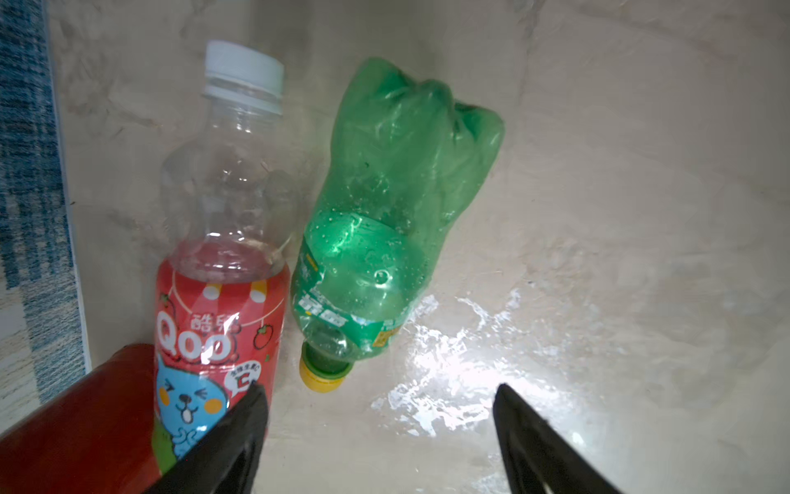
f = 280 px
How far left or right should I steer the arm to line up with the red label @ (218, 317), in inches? Left 2.8 in
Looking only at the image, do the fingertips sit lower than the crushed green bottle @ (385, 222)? Yes
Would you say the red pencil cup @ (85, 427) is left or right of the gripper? Left
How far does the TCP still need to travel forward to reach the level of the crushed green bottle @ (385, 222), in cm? ~3.3 cm
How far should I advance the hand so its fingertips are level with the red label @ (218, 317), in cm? ~3.1 cm
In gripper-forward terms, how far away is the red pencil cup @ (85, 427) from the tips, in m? ~0.027 m
